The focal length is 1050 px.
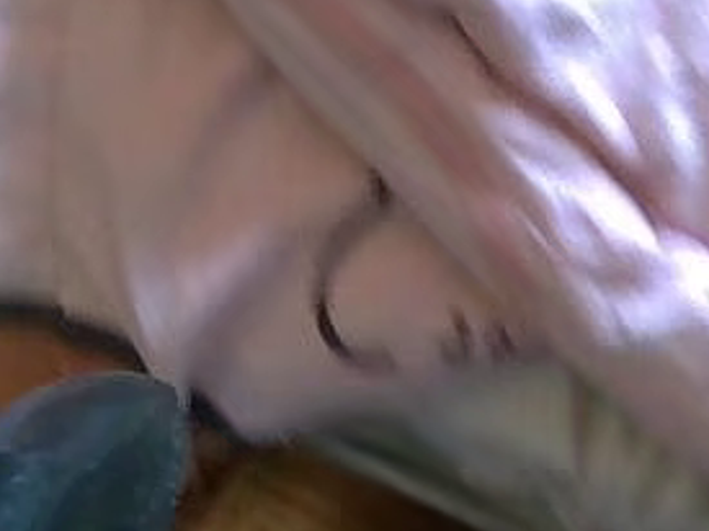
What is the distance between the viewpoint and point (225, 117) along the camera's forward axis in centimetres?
28.0

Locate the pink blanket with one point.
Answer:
[532, 63]

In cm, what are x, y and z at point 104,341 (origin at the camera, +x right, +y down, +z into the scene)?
(-6.9, 2.2, 30.0)

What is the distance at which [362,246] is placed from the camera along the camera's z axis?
27.1 cm

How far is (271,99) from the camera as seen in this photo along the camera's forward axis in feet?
0.902

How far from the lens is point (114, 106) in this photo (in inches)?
11.51

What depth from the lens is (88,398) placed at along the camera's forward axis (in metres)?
0.093

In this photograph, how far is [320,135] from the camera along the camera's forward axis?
0.893 feet

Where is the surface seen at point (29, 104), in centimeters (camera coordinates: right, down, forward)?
(-8.9, -4.4, 30.4)

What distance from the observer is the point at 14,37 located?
0.305 m

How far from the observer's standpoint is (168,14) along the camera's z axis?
0.284m
